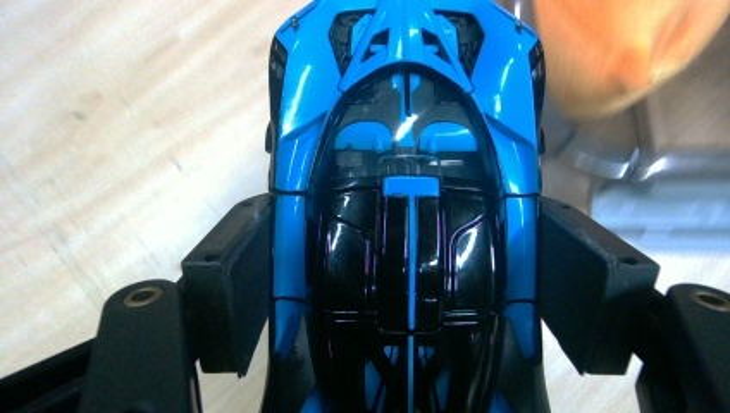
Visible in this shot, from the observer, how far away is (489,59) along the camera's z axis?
8.7 centimetres

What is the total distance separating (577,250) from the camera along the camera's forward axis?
2.95 inches

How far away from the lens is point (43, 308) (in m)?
0.243

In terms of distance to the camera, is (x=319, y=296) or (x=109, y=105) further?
(x=109, y=105)

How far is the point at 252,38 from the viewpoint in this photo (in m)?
0.285

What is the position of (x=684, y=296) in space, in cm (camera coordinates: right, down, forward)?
(5.5, 1.6, 6.3)

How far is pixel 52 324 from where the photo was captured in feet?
0.791

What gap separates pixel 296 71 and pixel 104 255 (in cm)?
23.7

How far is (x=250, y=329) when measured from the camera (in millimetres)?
77

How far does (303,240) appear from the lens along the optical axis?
0.278 ft

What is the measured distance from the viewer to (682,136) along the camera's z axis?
255 millimetres

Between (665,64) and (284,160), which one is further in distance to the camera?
(665,64)

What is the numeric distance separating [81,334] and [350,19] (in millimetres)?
266

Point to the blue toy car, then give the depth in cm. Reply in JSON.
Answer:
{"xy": [405, 197], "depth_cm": 8.1}

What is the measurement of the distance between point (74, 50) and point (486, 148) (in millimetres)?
343

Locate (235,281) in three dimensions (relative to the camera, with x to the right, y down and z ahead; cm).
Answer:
(-2.4, 1.4, 6.9)

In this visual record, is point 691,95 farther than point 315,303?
Yes

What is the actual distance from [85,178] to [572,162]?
1.123ft
